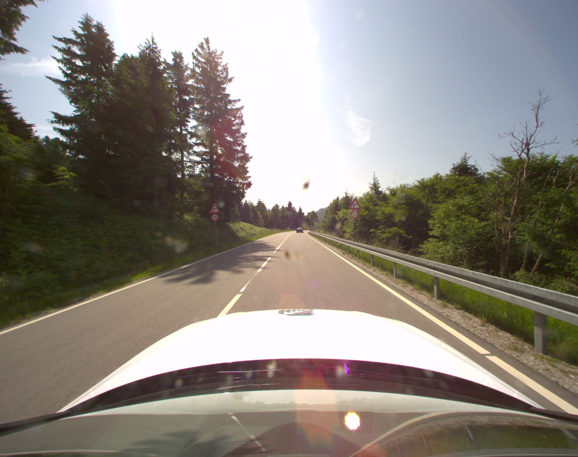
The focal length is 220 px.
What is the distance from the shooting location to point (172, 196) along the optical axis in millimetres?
17481

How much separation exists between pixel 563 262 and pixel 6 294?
1836 centimetres

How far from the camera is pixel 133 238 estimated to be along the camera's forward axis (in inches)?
448

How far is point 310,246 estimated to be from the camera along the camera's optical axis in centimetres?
1648

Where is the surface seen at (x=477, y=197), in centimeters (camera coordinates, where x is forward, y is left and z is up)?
(1483, -1269, 201)

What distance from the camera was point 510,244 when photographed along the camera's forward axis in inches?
499

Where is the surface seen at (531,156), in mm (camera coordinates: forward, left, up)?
(12840, -14178, 4144)

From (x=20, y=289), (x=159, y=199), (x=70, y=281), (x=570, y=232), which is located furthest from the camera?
(x=159, y=199)

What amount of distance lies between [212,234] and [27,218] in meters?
12.2

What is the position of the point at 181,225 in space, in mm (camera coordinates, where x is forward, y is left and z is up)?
(17919, 9242, 116)

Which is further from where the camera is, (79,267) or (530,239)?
(530,239)

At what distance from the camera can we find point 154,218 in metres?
16.4

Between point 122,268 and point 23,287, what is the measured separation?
3.27m

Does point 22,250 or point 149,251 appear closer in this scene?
point 22,250

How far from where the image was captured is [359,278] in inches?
246

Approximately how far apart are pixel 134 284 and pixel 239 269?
3177mm

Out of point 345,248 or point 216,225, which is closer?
point 345,248

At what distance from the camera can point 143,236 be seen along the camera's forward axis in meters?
12.0

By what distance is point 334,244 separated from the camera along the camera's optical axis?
1816 centimetres

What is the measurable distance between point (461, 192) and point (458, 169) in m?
9.28

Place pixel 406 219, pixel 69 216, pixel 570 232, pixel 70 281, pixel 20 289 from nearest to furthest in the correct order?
pixel 20 289
pixel 70 281
pixel 570 232
pixel 69 216
pixel 406 219

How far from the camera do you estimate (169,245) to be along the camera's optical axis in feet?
43.5

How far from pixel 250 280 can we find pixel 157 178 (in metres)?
12.4
